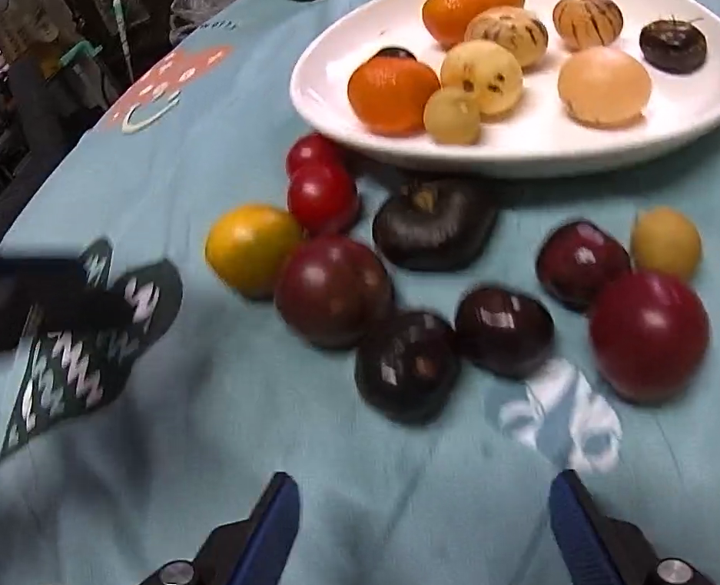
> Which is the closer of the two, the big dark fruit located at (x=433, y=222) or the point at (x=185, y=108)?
It looks like the big dark fruit located at (x=433, y=222) is nearer.
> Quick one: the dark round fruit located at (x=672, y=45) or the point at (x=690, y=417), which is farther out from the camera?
The dark round fruit located at (x=672, y=45) is further away.
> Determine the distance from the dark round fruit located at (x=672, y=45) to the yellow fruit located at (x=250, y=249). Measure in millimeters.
Looks like 237 millimeters.
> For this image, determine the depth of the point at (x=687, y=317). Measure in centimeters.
I'd estimate 10.6 centimeters.
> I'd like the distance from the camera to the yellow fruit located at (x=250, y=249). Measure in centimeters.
Around 18.1 centimeters.
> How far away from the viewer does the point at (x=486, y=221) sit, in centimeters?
It's roughly 17.1 centimeters from the lens.
